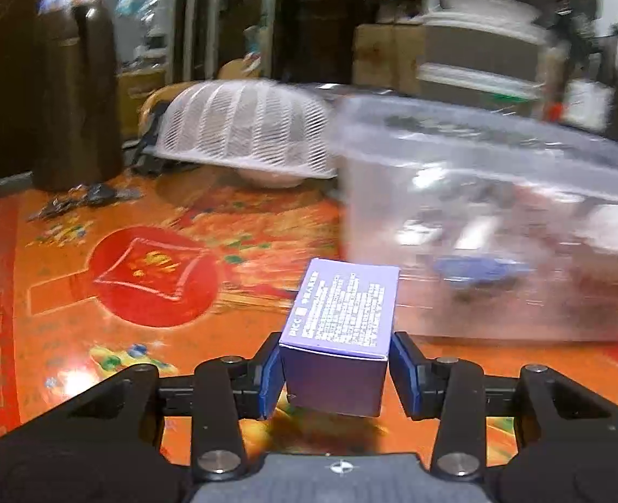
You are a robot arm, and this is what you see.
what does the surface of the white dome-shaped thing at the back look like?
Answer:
it has a mesh pattern full of small holes.
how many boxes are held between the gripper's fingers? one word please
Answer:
one
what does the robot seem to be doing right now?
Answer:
it seems to be gripping a small box to pick it up or move it.
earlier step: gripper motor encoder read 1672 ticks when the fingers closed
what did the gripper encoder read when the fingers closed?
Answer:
1672 ticks
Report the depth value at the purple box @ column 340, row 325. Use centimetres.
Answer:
Roughly 14.2 centimetres
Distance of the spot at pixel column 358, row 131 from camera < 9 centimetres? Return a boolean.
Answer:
False
